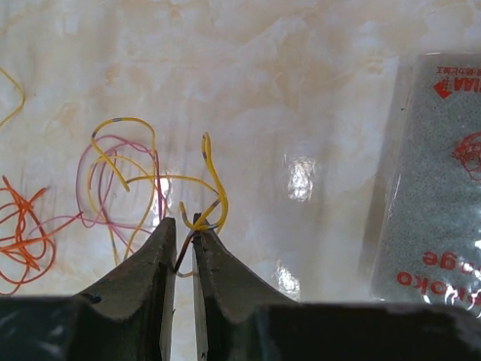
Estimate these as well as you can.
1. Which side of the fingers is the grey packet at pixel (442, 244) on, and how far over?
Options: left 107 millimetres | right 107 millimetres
right 107 millimetres
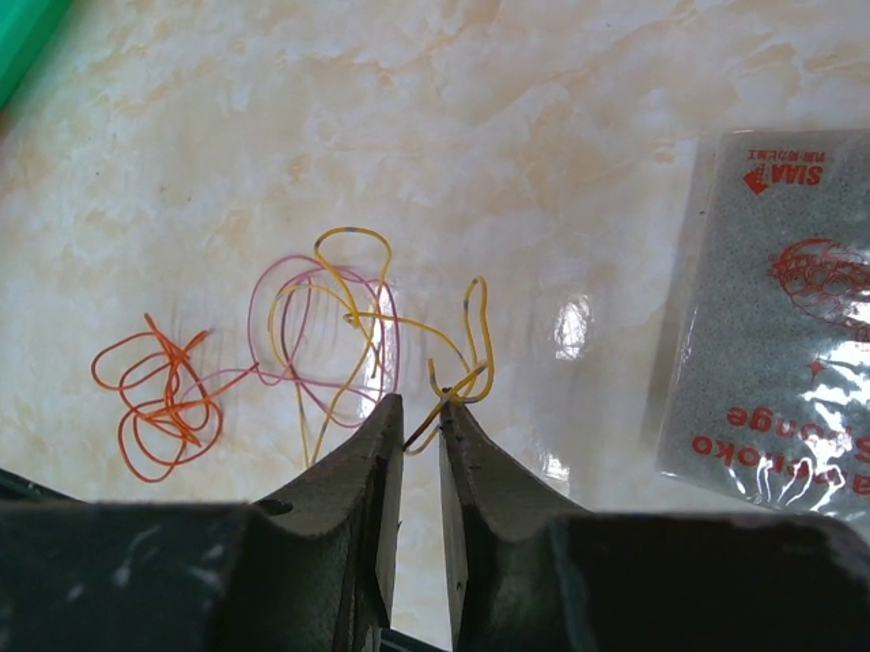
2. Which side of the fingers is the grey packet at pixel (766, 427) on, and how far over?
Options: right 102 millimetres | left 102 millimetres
right 102 millimetres
